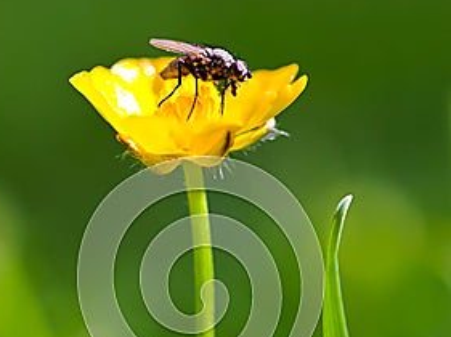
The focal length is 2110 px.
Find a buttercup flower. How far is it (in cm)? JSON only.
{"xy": [172, 121], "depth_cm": 17.4}
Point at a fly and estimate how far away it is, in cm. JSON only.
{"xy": [203, 68], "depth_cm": 18.5}
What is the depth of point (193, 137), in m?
0.173
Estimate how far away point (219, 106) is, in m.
0.180
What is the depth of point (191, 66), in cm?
18.4
